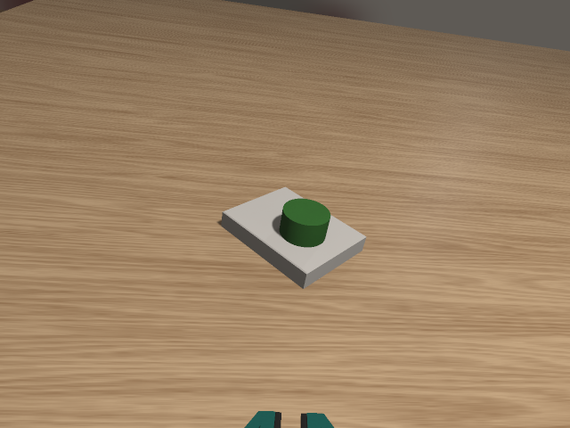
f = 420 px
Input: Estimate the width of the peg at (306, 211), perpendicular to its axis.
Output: 2.5 cm.
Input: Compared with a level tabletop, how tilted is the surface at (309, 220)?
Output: 1 deg.
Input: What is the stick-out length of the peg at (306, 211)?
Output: 1.3 cm.
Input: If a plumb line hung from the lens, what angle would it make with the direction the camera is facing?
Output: 57 deg.
